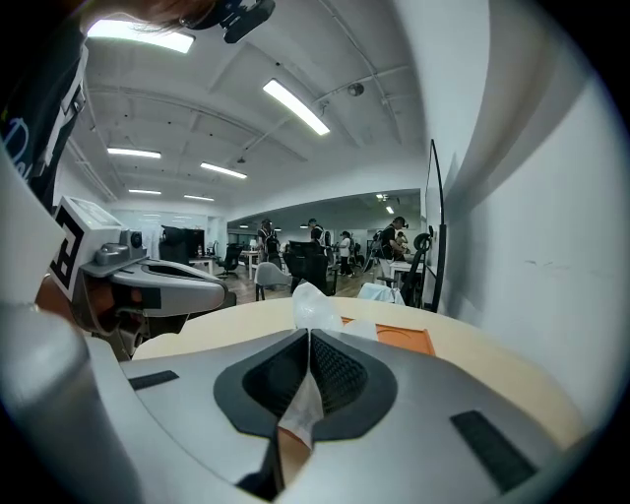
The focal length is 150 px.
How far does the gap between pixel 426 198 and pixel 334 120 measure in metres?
2.047

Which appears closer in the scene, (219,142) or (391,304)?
(391,304)

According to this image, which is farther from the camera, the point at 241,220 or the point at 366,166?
the point at 241,220

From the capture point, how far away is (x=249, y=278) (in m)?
3.884

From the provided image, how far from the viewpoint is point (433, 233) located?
0.883m

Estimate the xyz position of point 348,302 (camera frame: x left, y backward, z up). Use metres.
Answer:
(-0.163, -0.645, -0.218)

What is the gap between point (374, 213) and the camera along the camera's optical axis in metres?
4.689

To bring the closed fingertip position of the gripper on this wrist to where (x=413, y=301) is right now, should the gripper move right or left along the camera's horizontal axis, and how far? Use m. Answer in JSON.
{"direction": "right", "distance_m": 0.969}

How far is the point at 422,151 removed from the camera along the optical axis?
6.855ft

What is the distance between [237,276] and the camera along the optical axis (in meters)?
4.042

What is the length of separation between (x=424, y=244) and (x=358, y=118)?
2.371 meters

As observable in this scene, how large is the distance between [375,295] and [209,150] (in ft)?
16.092

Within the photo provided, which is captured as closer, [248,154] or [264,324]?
[264,324]

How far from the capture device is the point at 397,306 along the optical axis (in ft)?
1.975

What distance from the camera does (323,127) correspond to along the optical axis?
1.846m

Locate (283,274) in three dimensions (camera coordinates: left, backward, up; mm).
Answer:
(343, -1744, -235)

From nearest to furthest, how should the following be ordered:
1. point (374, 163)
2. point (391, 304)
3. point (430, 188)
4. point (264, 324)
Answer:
point (264, 324) < point (391, 304) < point (430, 188) < point (374, 163)

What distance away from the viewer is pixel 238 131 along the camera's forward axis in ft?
8.315

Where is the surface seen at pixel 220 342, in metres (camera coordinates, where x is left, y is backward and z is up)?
(0.250, -0.333, -0.239)

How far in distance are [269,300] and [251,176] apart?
5390mm

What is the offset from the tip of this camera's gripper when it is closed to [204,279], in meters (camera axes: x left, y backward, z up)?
(0.114, -0.038, 0.025)

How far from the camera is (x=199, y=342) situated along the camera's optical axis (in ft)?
1.026

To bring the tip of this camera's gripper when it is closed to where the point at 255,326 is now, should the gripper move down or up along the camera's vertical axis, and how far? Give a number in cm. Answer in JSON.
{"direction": "down", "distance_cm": 17.8}

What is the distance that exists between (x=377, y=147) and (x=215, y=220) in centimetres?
618.0

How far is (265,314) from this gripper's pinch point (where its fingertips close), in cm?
47.2

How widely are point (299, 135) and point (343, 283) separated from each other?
3591 millimetres

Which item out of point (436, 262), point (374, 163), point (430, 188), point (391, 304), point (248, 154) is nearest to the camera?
point (391, 304)
